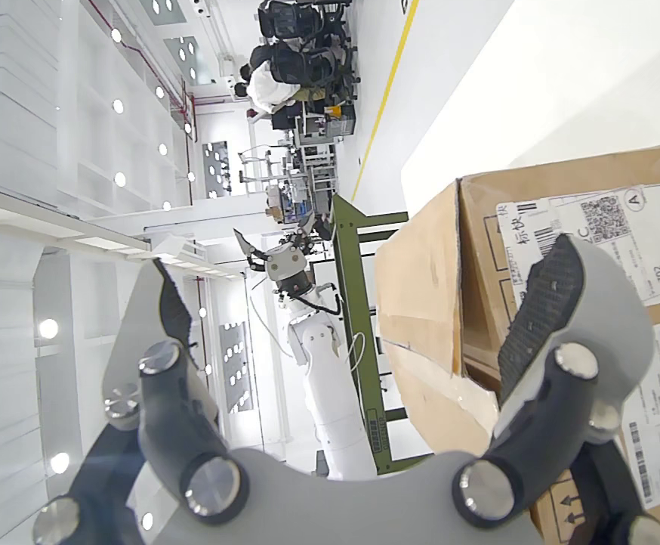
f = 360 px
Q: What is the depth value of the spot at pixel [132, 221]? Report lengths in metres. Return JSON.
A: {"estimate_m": 5.67}
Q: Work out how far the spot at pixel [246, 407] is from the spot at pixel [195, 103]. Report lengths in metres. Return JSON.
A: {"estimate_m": 5.71}
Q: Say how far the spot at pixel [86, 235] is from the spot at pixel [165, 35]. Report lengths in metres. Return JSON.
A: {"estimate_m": 3.67}
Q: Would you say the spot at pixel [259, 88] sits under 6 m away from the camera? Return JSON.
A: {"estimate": true}
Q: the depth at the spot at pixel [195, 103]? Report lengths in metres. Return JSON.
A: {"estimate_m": 6.61}
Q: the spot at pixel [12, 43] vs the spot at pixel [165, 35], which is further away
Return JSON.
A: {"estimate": "spot at pixel [165, 35]"}
